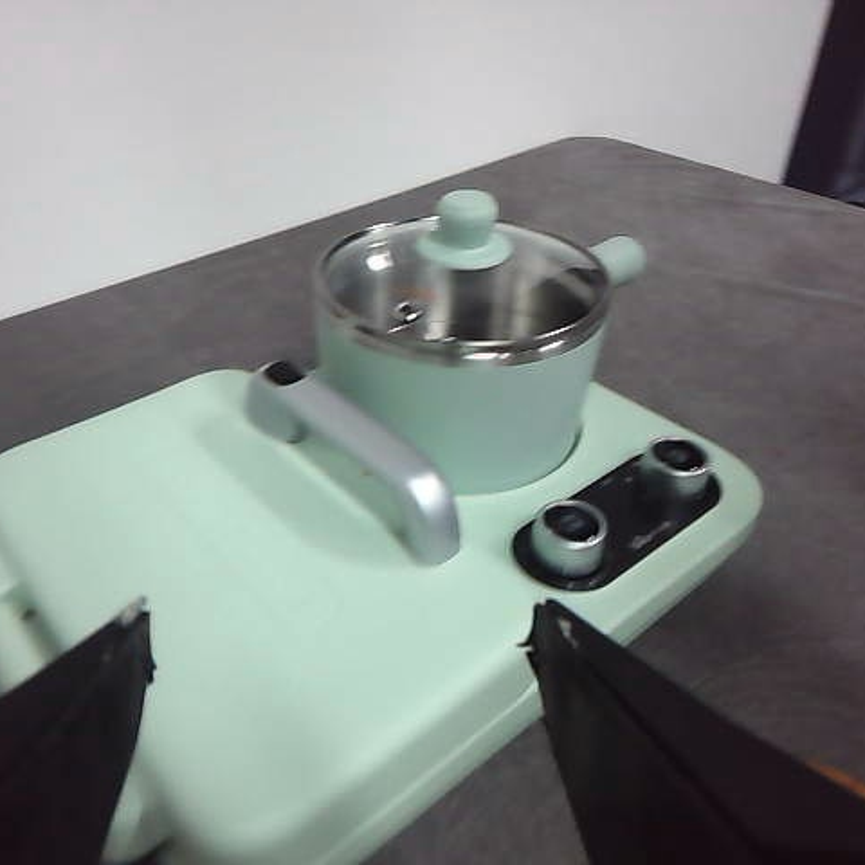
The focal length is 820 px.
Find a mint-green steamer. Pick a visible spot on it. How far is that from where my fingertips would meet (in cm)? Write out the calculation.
Where the fingertips would meet: pixel (350, 630), depth ≈ 12.3 cm
Mint-green steamer: pixel (460, 382), depth ≈ 38.9 cm
Ahead = object depth - fingertip depth = 38.9 - 12.3 = 26.6 cm
Right of the fingertips ≈ 5.5 cm
Down from the fingertips ≈ -5.4 cm
Distance = √(ahead² + right² + down²) = √(26.6² + 5.5² + (-5.4)²) = 27.7 cm
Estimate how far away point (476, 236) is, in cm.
41.8
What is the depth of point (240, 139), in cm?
79.0
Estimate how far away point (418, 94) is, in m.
0.904
